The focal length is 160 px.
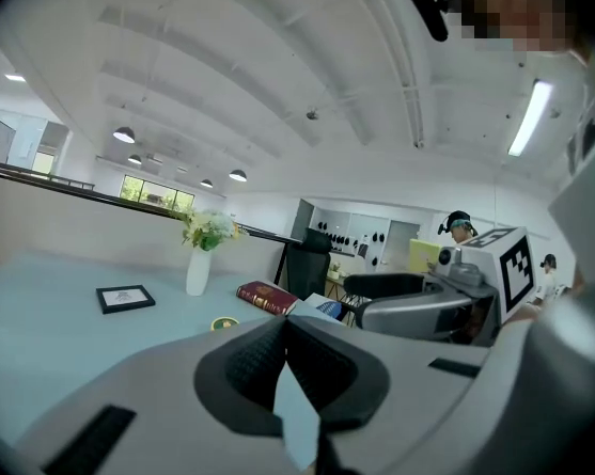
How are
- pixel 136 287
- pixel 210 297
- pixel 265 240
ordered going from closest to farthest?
pixel 136 287 → pixel 210 297 → pixel 265 240

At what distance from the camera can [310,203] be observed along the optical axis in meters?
5.444

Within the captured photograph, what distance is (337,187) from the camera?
11.962 feet

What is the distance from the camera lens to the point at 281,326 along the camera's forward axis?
98mm

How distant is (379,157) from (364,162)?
13.73 inches

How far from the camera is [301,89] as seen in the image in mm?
2378

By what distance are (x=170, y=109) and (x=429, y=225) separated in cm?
722.9

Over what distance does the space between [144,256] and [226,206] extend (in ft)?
18.672

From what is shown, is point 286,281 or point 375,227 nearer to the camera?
point 286,281

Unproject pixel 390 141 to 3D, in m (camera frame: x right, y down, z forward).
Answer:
(2.107, -2.118, 3.055)

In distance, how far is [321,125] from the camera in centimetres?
332.4

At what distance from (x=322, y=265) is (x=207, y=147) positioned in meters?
5.672

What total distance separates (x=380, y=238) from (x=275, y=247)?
13.882 feet

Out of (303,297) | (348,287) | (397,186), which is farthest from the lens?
(397,186)

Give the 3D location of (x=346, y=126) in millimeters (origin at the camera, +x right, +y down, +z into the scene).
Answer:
(1124, -2433, 3090)

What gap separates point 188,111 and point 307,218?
15.553 feet

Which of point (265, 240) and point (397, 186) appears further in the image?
point (397, 186)

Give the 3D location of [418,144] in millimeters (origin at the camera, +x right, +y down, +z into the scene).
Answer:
(2409, -1799, 2546)

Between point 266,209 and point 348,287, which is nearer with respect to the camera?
point 348,287

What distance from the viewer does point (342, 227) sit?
524.6 cm

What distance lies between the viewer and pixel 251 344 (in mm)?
68

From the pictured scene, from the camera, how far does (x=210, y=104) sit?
2897 millimetres

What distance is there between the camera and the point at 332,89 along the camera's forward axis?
83.94 inches
